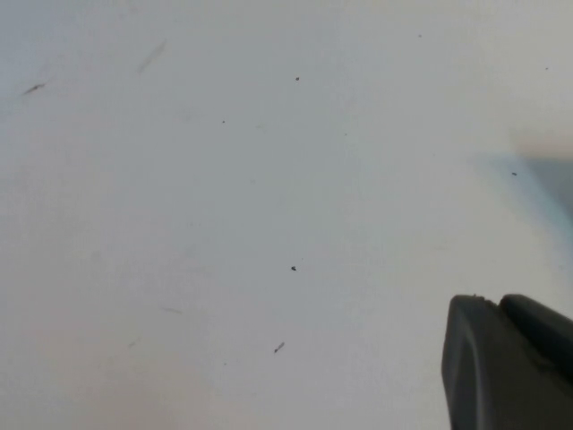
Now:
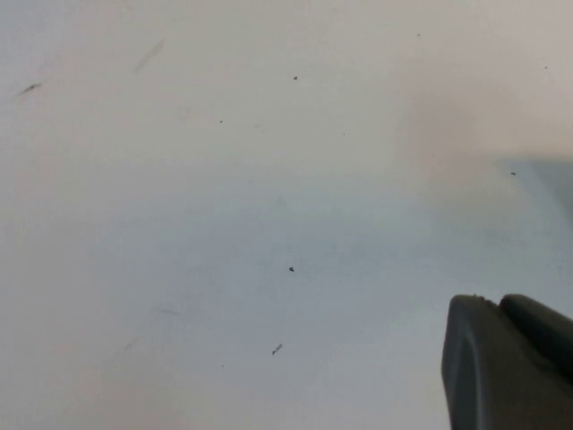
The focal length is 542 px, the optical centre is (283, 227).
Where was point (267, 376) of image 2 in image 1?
[269, 374]
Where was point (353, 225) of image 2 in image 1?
[354, 224]
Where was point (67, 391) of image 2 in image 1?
[70, 390]
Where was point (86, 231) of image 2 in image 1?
[89, 231]
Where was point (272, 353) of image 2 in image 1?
[274, 351]
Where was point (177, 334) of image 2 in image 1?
[180, 333]
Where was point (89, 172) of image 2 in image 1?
[91, 172]
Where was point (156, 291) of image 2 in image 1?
[158, 290]
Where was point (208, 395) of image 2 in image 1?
[210, 393]
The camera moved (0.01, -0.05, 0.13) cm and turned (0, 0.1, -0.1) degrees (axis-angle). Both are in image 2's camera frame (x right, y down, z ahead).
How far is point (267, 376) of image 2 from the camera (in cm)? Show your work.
Match in image 1: (269, 374)
Lens distortion: small
Corrected for the turn = (269, 374) rotated by (0, -0.1, 0.1) degrees = (268, 374)
Parallax in y = 374 - 376 = -2 px, too small to triangulate
Depth by eye ≈ 22.2 cm
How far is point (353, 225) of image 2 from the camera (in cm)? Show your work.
Match in image 1: (354, 224)
Lens distortion: small
Corrected for the turn = (354, 224) rotated by (0, -0.1, 0.1) degrees = (353, 224)
Parallax in y = 224 - 225 = -1 px, too small to triangulate
Depth by eye ≈ 25.7 cm
